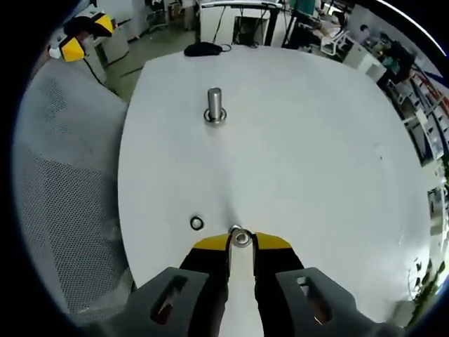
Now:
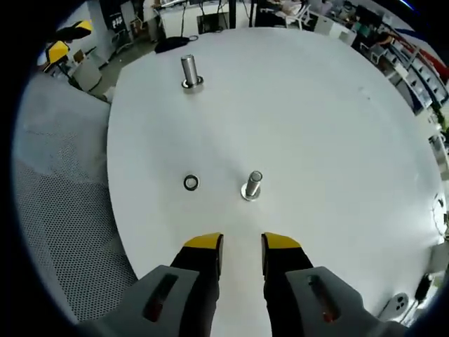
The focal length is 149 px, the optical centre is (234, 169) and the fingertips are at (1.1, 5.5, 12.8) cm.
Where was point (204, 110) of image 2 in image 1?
[221, 151]
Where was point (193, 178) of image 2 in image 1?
[199, 220]
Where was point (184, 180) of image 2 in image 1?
[190, 220]
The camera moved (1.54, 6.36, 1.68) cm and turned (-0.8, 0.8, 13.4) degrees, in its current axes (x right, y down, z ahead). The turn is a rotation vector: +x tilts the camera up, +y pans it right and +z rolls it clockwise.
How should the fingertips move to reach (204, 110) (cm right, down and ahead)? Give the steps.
Same point in image 1: (221, 151)
Lens distortion: too large to triangulate
Depth by eye: about 20.6 cm
Right of the camera: about -4.5 cm
Down from the camera: about -8.7 cm
Offset = (right, down, depth) - fingertips = (-4.5, -8.7, 20.6) - (1.1, 5.5, 12.8) = (-5.6, -14.2, 7.8) cm
Would closing now pinch that exact spot? no
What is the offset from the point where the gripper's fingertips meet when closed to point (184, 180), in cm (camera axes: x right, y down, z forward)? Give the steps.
Same point in image 1: (190, 220)
Lens distortion: too large to triangulate
Depth by eye: about 16.8 cm
Right of the camera: about -6.0 cm
Down from the camera: about 1.4 cm
Offset = (right, down, depth) - fingertips = (-6.0, 1.4, 16.8) - (1.1, 5.5, 12.8) = (-7.1, -4.1, 4.0) cm
Would closing now pinch that exact spot? no
